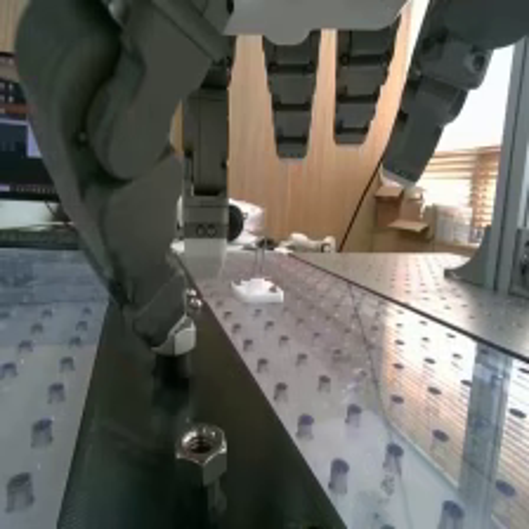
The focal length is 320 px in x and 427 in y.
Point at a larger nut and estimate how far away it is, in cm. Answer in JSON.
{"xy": [201, 449], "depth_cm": 8.8}
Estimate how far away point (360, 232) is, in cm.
336.3
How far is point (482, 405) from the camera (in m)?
0.16
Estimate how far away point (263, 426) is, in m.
0.12
